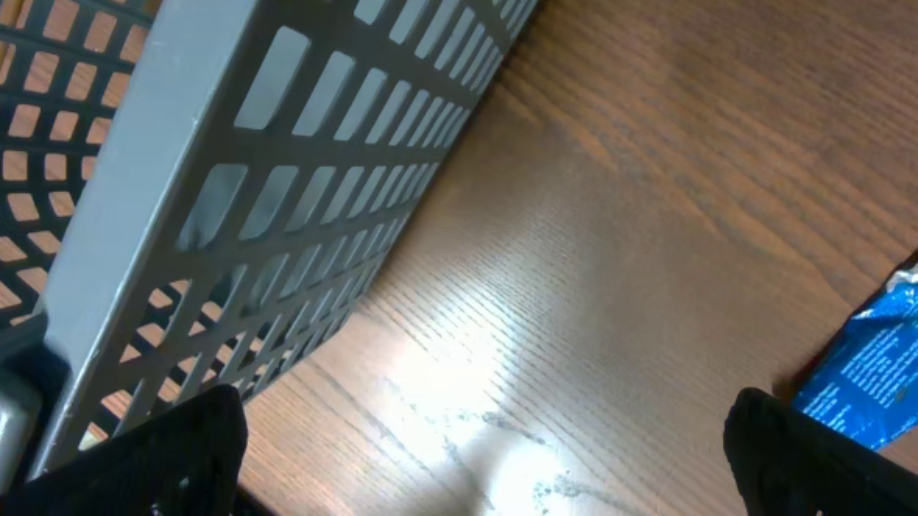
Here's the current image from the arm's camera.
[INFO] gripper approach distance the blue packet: 14.5 centimeters
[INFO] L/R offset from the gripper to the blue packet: 22.9 centimeters to the right
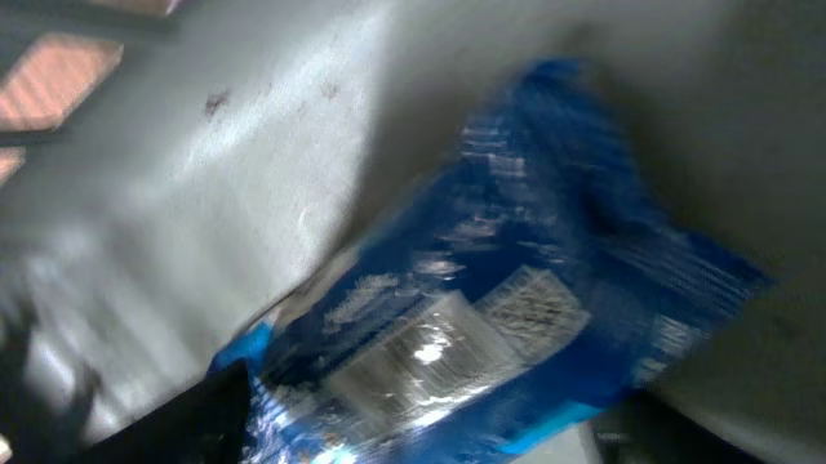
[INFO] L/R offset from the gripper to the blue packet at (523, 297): 1.7 centimeters to the right
